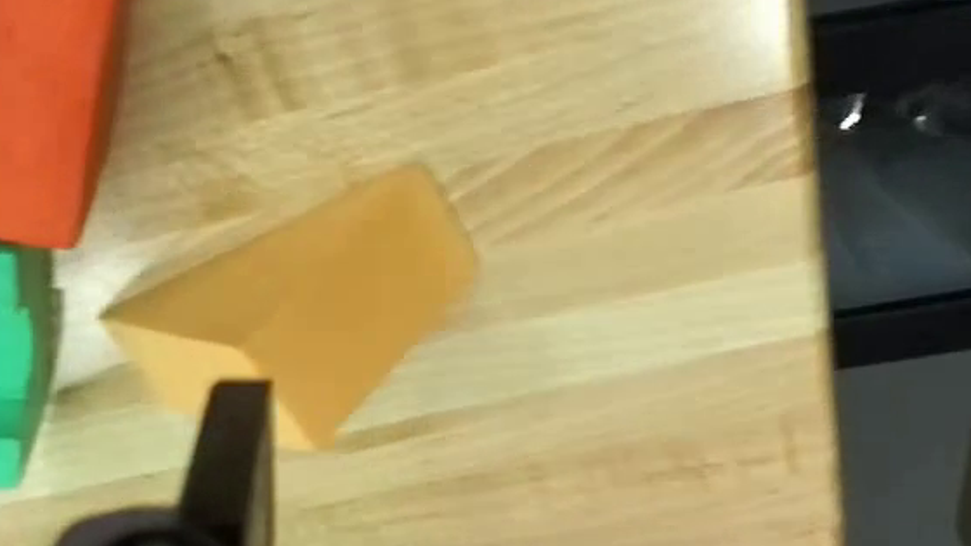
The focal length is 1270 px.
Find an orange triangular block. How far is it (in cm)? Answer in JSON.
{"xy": [300, 309], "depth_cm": 31.3}
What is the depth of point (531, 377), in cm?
37.5
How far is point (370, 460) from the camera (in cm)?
38.8
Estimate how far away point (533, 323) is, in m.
0.366
